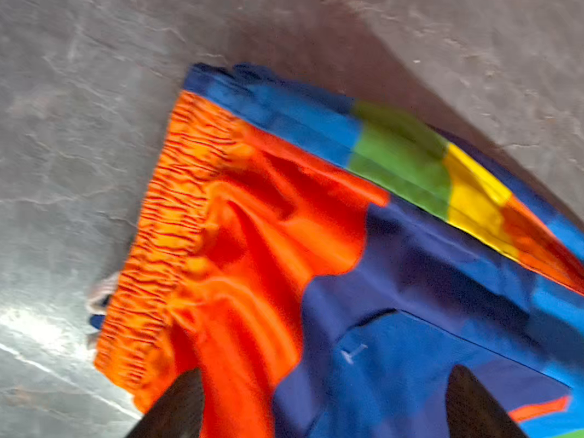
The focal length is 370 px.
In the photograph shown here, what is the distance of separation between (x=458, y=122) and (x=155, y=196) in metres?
0.204

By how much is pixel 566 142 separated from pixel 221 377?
0.300 meters

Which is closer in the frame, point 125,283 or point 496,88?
point 125,283

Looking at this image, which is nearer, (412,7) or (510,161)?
(412,7)

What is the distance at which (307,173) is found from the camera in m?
0.170

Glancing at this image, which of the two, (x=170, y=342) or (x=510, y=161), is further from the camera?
(x=510, y=161)

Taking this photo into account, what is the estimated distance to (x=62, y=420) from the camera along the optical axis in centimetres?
23.0

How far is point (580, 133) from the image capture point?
0.915 feet

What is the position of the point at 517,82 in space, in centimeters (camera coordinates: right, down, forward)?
(17.0, -9.6, 25.5)

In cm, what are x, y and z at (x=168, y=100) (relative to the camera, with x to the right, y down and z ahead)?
(-6.7, -6.2, 20.6)

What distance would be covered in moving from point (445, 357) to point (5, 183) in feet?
0.809

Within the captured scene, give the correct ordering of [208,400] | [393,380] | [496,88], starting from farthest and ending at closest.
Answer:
[496,88] → [393,380] → [208,400]

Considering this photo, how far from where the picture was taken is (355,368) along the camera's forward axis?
8.21 inches

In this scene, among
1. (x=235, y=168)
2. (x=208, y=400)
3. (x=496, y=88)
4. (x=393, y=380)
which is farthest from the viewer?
(x=496, y=88)

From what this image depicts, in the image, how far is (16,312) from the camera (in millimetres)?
212

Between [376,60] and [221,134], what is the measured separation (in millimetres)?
124

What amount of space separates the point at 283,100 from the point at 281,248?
0.212 feet

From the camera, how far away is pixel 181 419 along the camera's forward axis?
88mm

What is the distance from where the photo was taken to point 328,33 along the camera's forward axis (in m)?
0.217

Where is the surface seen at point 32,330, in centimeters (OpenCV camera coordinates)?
(-13.6, 5.4, 21.6)

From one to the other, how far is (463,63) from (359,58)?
0.080 m

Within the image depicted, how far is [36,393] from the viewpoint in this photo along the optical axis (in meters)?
0.224

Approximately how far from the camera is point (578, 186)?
0.289 metres
